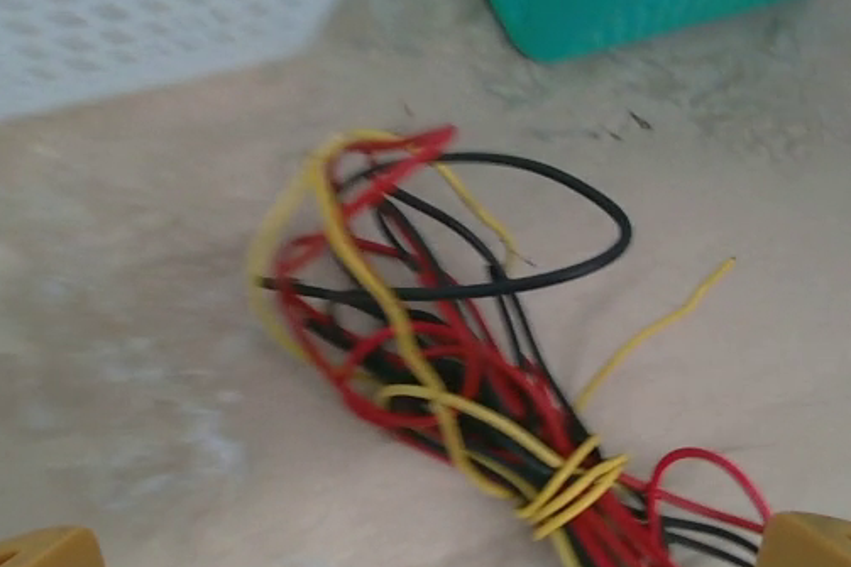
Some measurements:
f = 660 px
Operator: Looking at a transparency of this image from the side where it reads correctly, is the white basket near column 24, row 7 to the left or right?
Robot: left
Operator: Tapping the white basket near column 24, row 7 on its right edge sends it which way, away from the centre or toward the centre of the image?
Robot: away from the centre
